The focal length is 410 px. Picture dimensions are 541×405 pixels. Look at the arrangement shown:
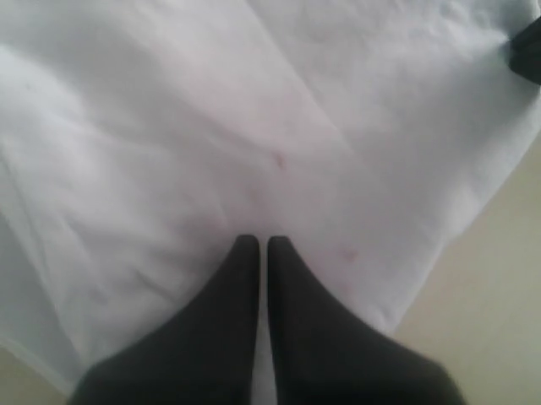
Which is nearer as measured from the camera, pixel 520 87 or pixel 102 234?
pixel 102 234

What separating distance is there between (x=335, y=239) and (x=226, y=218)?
0.04 meters

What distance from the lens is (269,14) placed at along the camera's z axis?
150 mm

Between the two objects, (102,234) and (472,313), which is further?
(472,313)

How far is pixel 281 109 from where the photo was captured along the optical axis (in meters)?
0.15

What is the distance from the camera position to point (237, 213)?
0.489 ft

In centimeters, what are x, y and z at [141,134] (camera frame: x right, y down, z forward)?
(-4.2, -1.6, 13.7)

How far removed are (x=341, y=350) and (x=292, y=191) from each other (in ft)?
0.29

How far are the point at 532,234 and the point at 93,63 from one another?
0.675ft

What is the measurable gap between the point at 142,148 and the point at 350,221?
83mm

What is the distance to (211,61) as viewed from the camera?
0.14m

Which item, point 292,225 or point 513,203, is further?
point 513,203

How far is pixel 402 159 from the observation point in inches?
6.85

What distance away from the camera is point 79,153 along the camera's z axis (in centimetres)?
13.1

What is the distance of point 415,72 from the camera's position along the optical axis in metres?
0.17

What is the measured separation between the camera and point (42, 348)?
0.420 ft

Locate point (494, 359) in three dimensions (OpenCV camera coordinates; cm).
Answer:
(10.6, 8.3, 19.8)

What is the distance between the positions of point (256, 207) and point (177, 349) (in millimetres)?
83

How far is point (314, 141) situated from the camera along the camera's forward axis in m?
0.16

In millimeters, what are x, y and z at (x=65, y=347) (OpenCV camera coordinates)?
(-63, 50, 130)

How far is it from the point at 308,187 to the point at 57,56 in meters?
0.09
